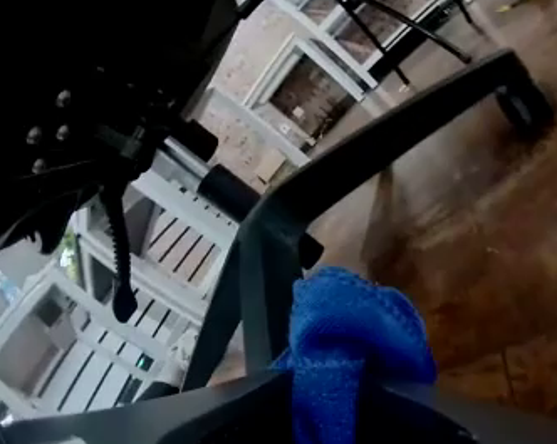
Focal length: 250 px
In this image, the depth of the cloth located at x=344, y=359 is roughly 3.4in.
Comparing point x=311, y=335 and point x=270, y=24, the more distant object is point x=270, y=24.
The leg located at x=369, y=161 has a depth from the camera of 10.0in.
